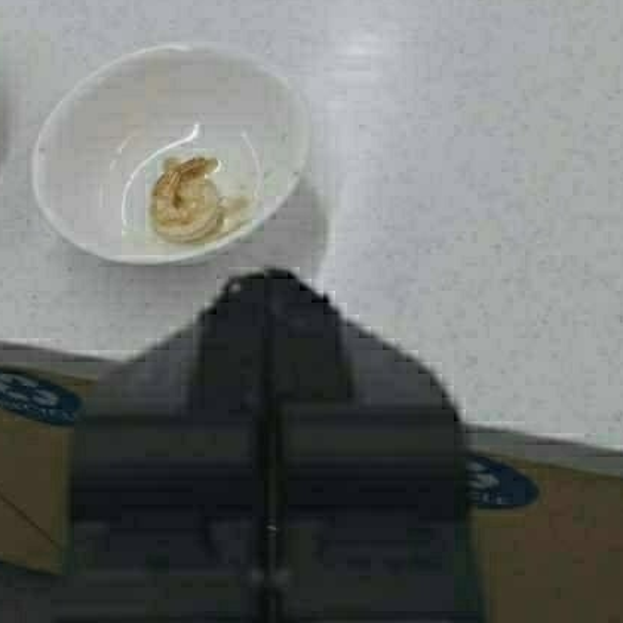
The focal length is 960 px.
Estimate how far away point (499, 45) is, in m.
0.539
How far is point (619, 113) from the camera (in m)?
0.507
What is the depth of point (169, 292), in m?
0.479
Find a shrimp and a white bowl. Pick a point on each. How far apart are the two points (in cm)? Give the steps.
Shrimp: at (186, 199), depth ≈ 47.8 cm
White bowl: at (169, 100), depth ≈ 51.1 cm
Gap in the image plane ≈ 5.6 cm
Depth gap = 51.1 - 47.8 = 3.3 cm
Distance = √(gap in the image plane² + depth gap²) = √(5.6² + 3.3²) = 6.5 cm
